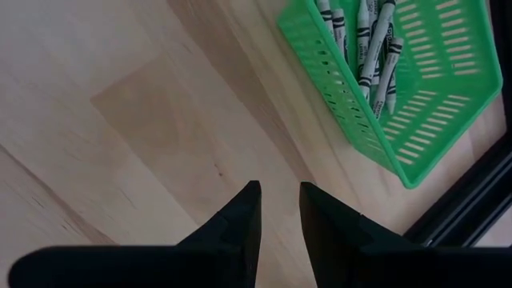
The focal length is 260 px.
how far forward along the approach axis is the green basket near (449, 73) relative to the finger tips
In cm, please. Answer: ~12 centimeters
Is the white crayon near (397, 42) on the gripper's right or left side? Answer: right
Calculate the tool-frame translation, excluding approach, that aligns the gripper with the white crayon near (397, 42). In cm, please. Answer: 9 centimeters to the right, 6 centimeters up
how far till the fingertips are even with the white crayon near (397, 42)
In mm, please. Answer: ~114 millimeters
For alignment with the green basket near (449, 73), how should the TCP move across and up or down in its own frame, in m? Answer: 0.14 meters to the right, 0.04 meters up
